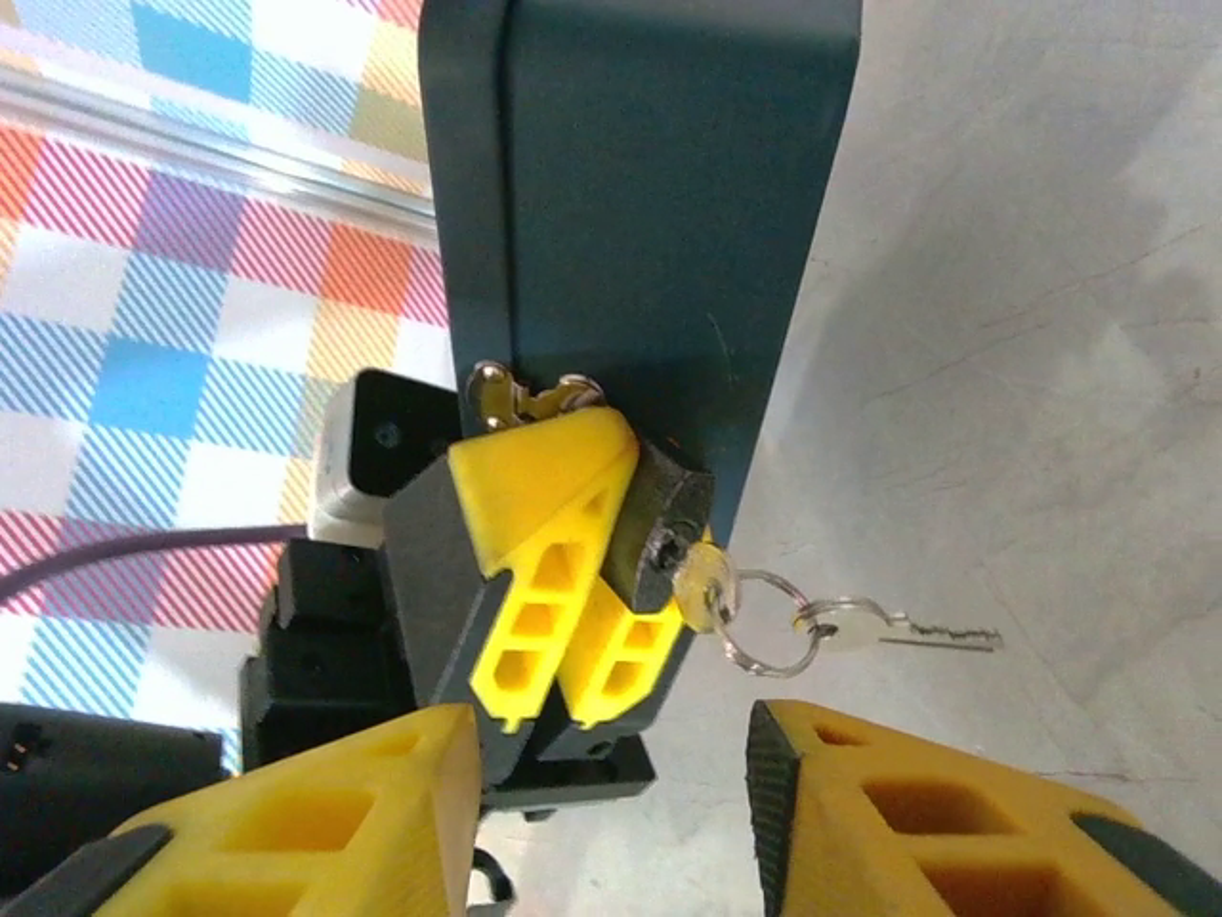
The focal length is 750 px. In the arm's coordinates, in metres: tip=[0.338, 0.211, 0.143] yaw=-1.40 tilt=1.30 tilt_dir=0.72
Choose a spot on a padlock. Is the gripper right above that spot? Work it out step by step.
Padlock: pixel (659, 522)
Going straight down, the gripper lands at: (1213, 785)
Gap right in the picture ≈ -0.024 m
Gap up in the picture ≈ 0.044 m
Picture right, in the arm's axes = (cos(yaw), sin(yaw)) = (cos(-1.40), sin(-1.40)) = (0.170, -0.985)
Picture up, in the arm's axes = (-sin(yaw), cos(yaw)) = (0.985, 0.170)
Move = gap right × picture right + gap up × picture up = -0.024 × (0.170, -0.985) + 0.044 × (0.985, 0.170) = (0.039, 0.031) m
Target = tip + move = (0.338, 0.211) + (0.039, 0.031) = (0.377, 0.242) m
Distance to move = √(0.039² + 0.031²) = 0.050 m
Lined up (within 0.02 m)? 0.050 ≥ 0.02, so no
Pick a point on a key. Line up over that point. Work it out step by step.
Key: pixel (701, 583)
Going straight down, the gripper lands at: (1213, 785)
Gap right in the picture ≈ -0.026 m
Gap up in the picture ≈ 0.035 m
Picture right, in the arm's axes = (cos(yaw), sin(yaw)) = (cos(-1.40), sin(-1.40)) = (0.170, -0.985)
Picture up, in the arm's axes = (-sin(yaw), cos(yaw)) = (0.985, 0.170)
Move = gap right × picture right + gap up × picture up = -0.026 × (0.170, -0.985) + 0.035 × (0.985, 0.170) = (0.030, 0.032) m
Target = tip + move = (0.338, 0.211) + (0.030, 0.032) = (0.368, 0.243) m
Distance to move = √(0.030² + 0.032²) = 0.044 m
Lined up before moving (within 0.02 m)? 0.044 ≥ 0.02, so no
